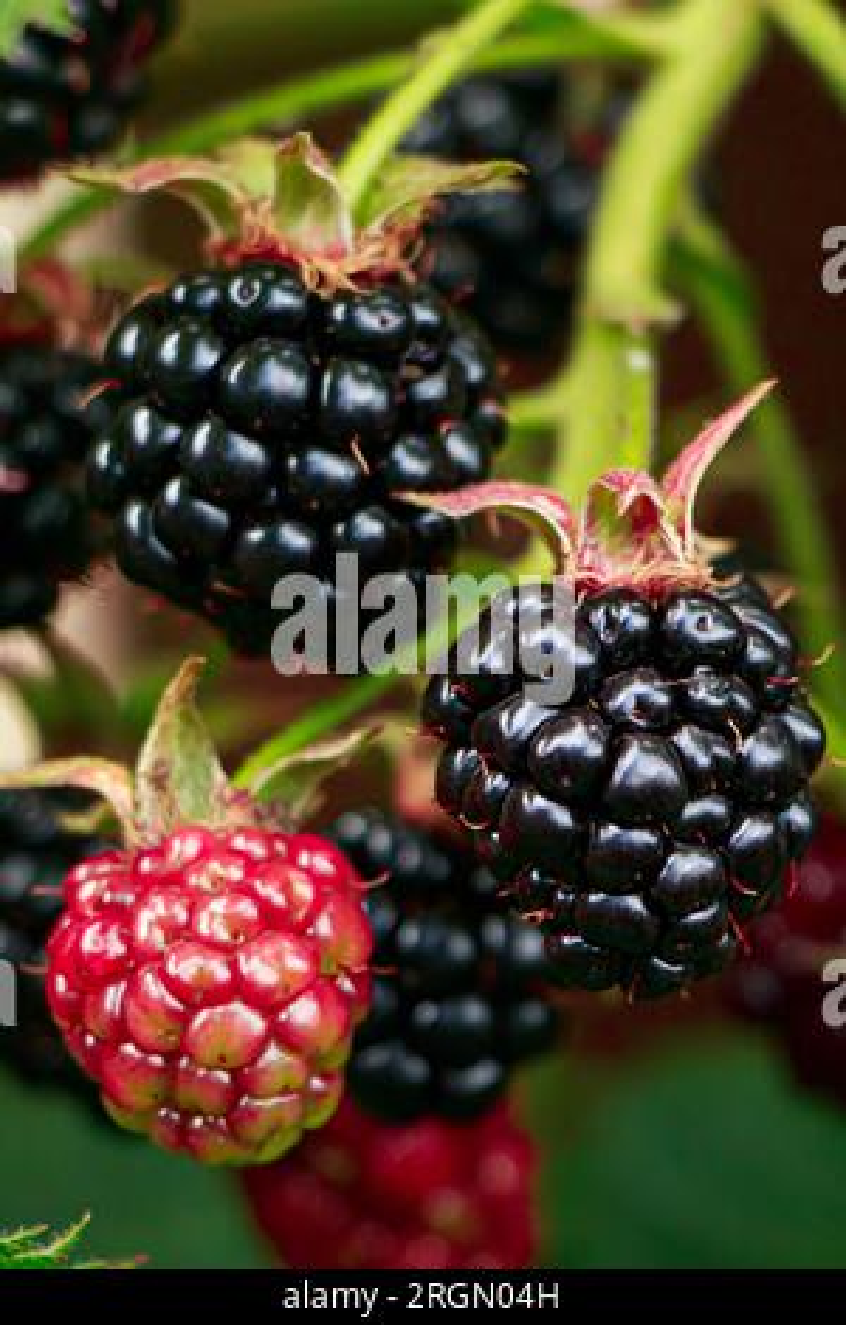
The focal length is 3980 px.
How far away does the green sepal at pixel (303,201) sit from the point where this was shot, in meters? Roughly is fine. 0.22 meters.
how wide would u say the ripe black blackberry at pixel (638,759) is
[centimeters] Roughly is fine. 2 centimeters.
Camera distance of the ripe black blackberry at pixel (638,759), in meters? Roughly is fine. 0.20 meters.
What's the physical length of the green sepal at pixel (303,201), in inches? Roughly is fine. 1 inch.
